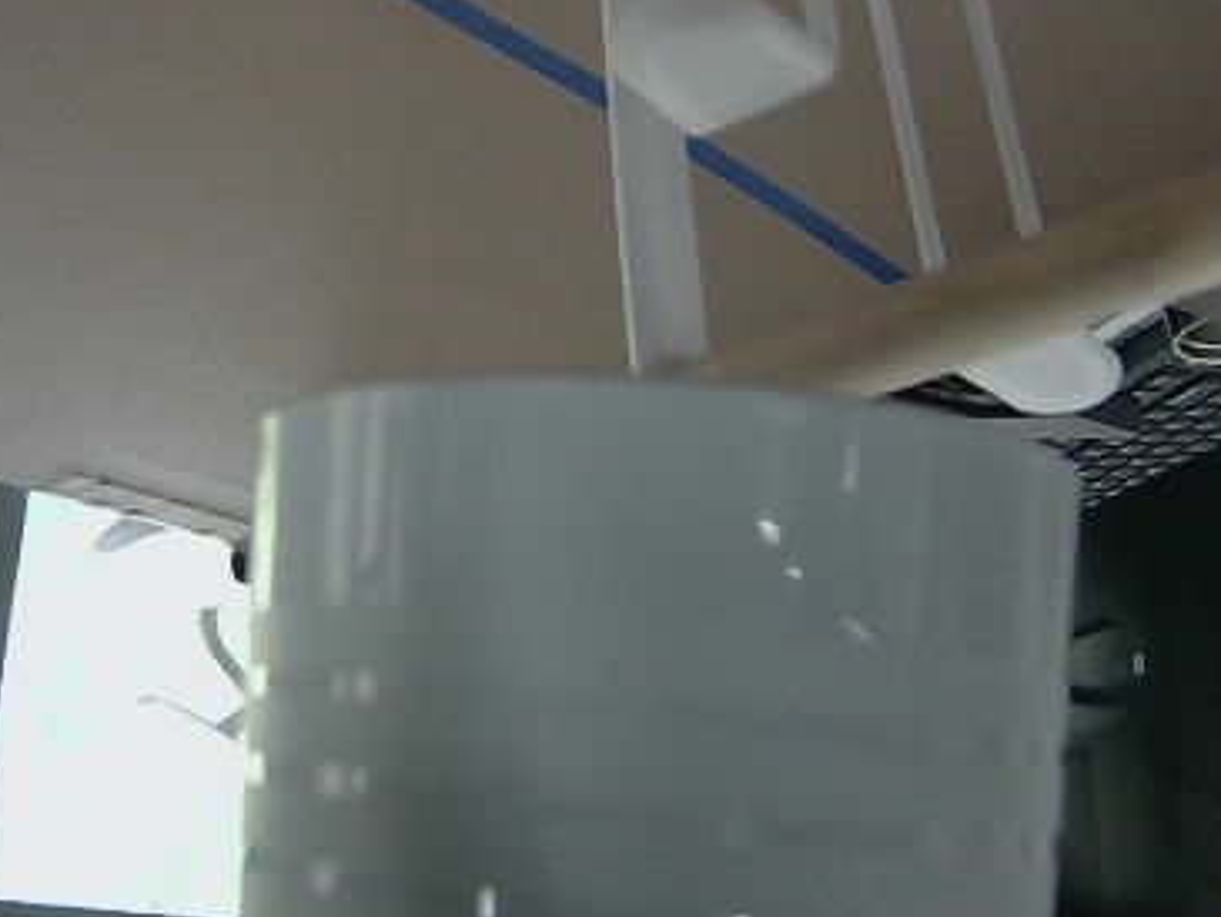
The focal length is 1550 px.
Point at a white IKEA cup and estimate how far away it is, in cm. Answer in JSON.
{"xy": [653, 687], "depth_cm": 9.8}
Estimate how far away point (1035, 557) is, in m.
0.11
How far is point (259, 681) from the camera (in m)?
0.12
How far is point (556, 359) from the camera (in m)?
0.60
